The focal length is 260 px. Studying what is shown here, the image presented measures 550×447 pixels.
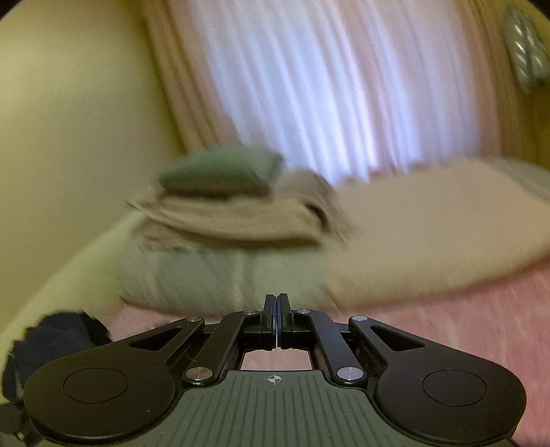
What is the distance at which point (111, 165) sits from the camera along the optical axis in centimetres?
113.8

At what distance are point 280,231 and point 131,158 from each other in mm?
1101

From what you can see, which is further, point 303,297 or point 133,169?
point 133,169

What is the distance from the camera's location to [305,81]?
130.5 cm

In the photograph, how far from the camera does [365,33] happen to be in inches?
42.39

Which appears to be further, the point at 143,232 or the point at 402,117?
the point at 402,117

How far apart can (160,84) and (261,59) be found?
0.759 meters

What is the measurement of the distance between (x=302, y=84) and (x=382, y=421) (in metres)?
1.596

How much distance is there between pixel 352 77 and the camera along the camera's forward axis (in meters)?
1.251

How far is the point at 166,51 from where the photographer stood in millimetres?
1281

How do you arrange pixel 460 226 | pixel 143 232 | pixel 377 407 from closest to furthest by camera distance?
pixel 377 407
pixel 460 226
pixel 143 232

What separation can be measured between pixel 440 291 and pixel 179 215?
807mm

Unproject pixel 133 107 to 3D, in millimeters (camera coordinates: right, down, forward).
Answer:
(-892, -810, 1256)

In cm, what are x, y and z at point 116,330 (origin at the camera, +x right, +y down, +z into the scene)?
(-59.2, 34.3, 76.1)

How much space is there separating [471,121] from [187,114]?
1.939m

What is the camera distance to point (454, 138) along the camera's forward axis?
1315 millimetres

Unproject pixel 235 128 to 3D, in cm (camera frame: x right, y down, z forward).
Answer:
(-26.3, -69.4, 150.5)

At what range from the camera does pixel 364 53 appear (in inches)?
45.30

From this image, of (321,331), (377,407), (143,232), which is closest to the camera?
(377,407)

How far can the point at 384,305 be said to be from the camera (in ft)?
1.916

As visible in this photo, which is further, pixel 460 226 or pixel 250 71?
pixel 250 71

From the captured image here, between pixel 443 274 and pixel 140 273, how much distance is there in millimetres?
931

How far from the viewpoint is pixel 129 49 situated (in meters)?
1.153
